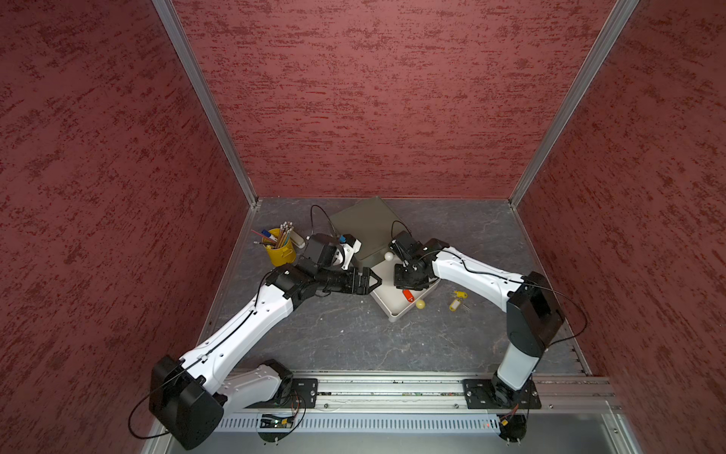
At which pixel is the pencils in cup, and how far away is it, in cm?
(278, 241), 93.7 cm
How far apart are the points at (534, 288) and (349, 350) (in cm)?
55.6
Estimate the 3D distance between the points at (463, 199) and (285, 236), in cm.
79.1
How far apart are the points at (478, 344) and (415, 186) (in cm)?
67.0
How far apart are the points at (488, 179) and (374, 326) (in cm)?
78.7
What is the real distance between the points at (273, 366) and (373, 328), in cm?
32.3
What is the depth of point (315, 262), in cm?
57.6
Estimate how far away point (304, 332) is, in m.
0.86
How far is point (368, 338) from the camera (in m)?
0.86
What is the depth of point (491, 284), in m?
0.51
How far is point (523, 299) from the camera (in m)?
0.46
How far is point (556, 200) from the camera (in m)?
1.00
